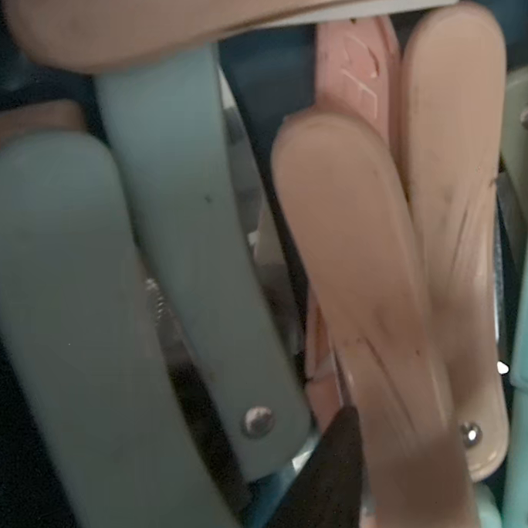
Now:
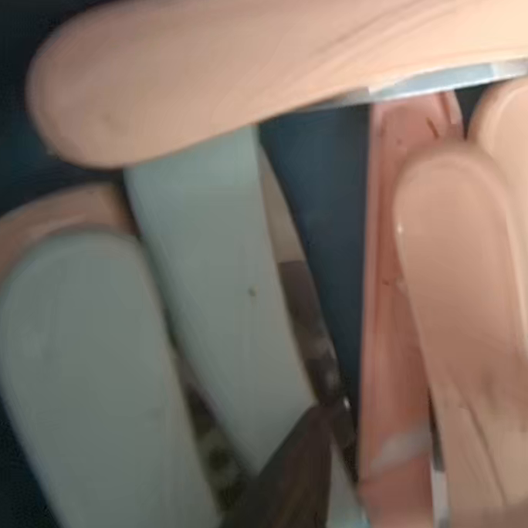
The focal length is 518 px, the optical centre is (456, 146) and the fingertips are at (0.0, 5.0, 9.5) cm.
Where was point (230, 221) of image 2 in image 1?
[189, 128]
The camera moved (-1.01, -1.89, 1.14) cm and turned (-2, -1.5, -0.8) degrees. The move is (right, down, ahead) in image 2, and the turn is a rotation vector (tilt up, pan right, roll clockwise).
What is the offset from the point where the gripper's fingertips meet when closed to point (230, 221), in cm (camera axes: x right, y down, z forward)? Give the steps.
Match in image 1: (189, 128)
Lens distortion: small
Without the rotation = (189, 128) rotated by (2, 1.5, 0.8) degrees = (206, 107)
Shift in y = 107 - 221 = -114 px
Pixels from centre = 107 - 146 = -39 px
Depth = (focal length * move down - pixels from centre * move ahead) / shift = (518 * (-1.89) - (-39) * 1.14) / (-114) = (-979.02 - (-44.46)) / (-114) = -934.56 / (-114) = 8.2 cm
Right of the camera = (x - centre x) * depth / focal length = (230 - 456) * 8.2 / 518 = -3.6 cm
Down from the camera = (y - centre y) * depth / focal length = (221 - 146) * 8.2 / 518 = 1.2 cm
Offset = (right, down, depth) - fingertips = (-3.6, 1.2, 8.2) - (0.0, 5.0, 9.5) = (-3.6, -3.8, -1.3) cm
Is that point where the fingertips would close? no
